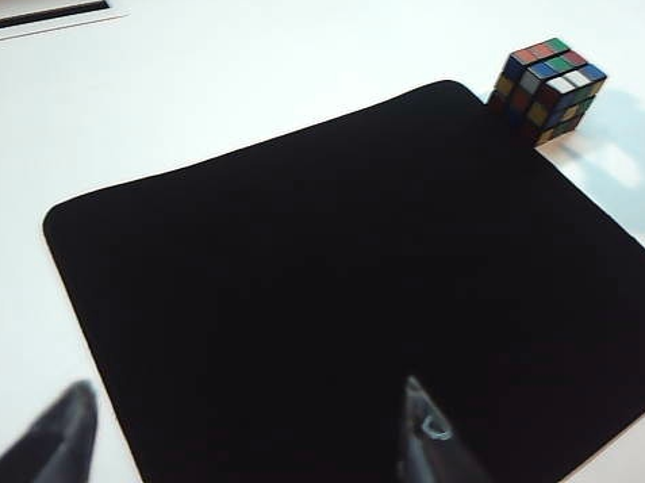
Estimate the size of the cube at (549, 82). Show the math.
True span ≈ 7.6 cm
Endpoints: (514, 128), (572, 52)
Apparent span = √((572 − 514)² + (128 − 52)²) = 96 px
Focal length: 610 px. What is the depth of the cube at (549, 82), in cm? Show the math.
Depth = focal length × true span / apparent span = 610 × 7.6 / 96 = 48.3 cm
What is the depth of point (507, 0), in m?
0.663
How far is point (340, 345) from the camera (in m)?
0.359
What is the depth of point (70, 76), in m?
0.490
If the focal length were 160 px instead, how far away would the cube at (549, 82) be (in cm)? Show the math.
Depth = focal length × true span / apparent span = 160 × 7.6 / 96 = 12.7 cm
